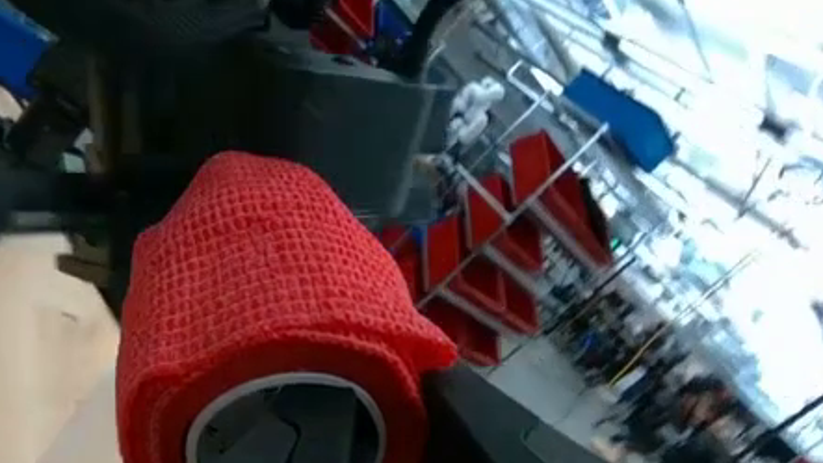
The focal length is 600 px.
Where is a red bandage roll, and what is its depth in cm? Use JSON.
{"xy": [268, 298], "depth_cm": 8.6}
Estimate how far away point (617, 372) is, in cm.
414.5
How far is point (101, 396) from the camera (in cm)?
46.1
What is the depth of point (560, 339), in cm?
435.3
